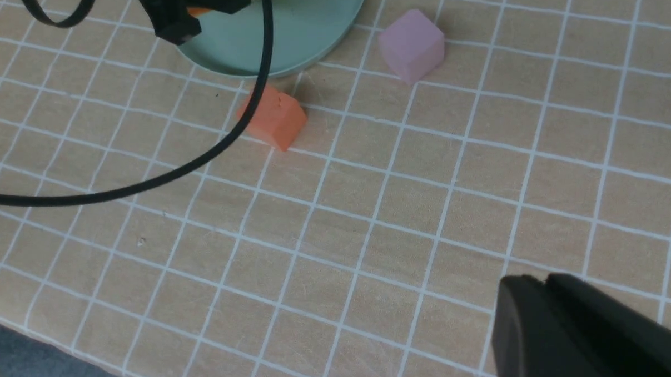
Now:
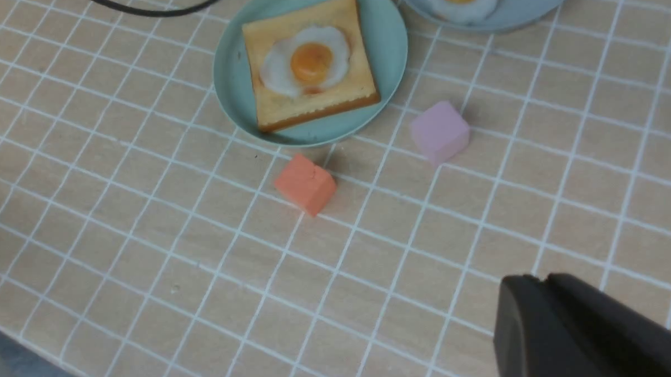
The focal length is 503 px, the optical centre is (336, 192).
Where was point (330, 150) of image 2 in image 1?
[297, 80]
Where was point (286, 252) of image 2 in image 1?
[257, 191]
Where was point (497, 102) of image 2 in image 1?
[472, 11]
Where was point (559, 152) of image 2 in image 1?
[542, 56]
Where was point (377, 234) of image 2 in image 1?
[354, 161]
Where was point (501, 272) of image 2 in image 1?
[489, 187]
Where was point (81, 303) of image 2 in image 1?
[42, 267]
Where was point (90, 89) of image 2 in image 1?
[35, 44]
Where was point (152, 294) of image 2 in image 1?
[117, 249]
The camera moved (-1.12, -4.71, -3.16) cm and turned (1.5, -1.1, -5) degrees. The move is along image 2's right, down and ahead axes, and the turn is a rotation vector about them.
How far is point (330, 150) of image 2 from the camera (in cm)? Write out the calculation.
Match in image 1: (297, 80)
Lens distortion: small
With the camera's turn undone = (297, 80) rotated by (-1.5, 1.1, 5) degrees = (316, 91)
Shift in y = 91 - 150 = -59 px
Pixels from centre = 91 - 192 = -101 px
Depth = (focal length × move down - pixels from centre × move ahead) / shift = (503 × (-4.71) - (-101) × (-3.16)) / (-59) = (-2369.13 - 319.16) / (-59) = -2688.29 / (-59) = 45.6 cm
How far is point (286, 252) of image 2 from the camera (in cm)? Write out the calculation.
Match in image 1: (257, 191)
Lens distortion: small
With the camera's turn undone = (257, 191) rotated by (-1.5, 1.1, 5) degrees = (267, 198)
Shift in y = 198 - 252 = -54 px
Pixels from centre = 198 - 192 = 6 px
Depth = (focal length × move down - pixels from centre × move ahead) / shift = (503 × (-4.71) - 6 × (-3.16)) / (-54) = (-2369.13 - (-18.96)) / (-54) = -2350.17 / (-54) = 43.5 cm
